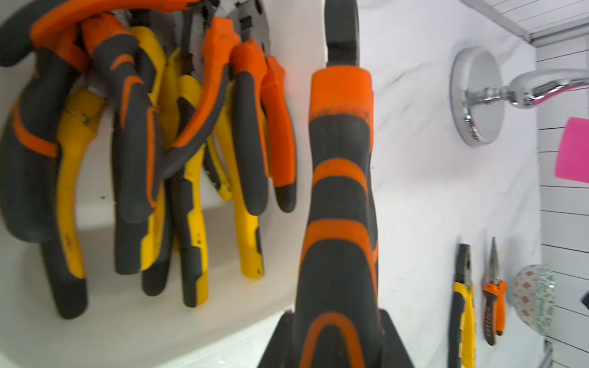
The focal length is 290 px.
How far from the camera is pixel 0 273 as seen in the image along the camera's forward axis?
0.127 m

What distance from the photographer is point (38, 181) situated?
136 mm

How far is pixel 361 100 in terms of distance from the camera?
0.089 meters

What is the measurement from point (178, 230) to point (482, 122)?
446 mm

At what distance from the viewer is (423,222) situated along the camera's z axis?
1.214 feet

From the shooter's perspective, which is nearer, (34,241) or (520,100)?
(34,241)

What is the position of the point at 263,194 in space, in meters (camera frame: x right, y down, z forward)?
(-0.017, 0.005, 0.180)

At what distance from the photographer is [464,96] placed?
39.1 cm

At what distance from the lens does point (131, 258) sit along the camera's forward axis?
155 millimetres

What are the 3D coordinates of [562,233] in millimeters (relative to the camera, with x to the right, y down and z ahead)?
(654, 114, 650)

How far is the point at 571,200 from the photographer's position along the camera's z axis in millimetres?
621

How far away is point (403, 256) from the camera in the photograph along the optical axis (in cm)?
34.9

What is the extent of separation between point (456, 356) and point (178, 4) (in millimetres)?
486

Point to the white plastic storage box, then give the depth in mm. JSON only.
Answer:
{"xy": [102, 351], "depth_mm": 151}

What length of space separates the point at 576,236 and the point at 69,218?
3.007 feet

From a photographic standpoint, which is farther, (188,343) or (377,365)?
(188,343)

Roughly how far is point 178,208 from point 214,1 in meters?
0.115
